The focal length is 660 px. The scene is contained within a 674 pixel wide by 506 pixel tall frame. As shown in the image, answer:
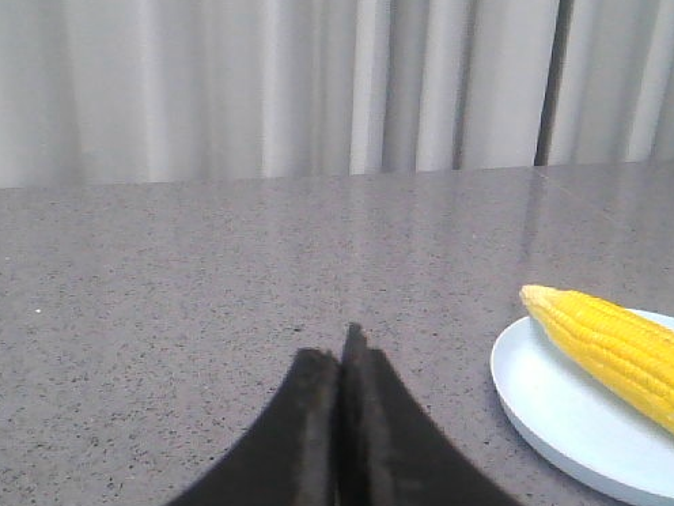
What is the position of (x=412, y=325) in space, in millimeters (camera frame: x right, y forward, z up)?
(54, 480, -52)

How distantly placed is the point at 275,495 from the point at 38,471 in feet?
1.057

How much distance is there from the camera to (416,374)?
16.76 inches

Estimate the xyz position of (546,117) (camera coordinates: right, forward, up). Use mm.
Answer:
(267, 847, 172)

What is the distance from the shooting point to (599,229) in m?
0.648

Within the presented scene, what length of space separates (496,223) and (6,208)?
48.8 cm

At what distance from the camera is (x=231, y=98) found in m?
0.750

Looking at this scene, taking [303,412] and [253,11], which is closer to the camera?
[303,412]

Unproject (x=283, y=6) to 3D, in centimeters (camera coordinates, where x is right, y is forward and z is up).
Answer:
(-5.6, 70.0, 25.9)

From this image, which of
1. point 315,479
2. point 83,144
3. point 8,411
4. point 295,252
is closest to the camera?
point 315,479

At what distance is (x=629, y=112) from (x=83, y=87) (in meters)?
0.660

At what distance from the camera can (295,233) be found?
0.629 meters

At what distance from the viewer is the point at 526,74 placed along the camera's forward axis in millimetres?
802

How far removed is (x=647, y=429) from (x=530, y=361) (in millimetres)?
78

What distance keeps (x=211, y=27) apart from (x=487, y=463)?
0.550 m

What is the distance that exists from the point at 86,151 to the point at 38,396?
405 millimetres

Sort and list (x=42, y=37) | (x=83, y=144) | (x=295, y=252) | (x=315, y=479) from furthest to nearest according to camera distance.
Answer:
(x=83, y=144) → (x=42, y=37) → (x=295, y=252) → (x=315, y=479)

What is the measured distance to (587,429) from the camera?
14.92 inches

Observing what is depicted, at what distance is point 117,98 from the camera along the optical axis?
2.362 ft

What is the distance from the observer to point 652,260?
0.586m

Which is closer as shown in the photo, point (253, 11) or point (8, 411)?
point (8, 411)

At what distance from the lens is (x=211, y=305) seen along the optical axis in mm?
502

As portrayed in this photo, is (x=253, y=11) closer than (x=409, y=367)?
No
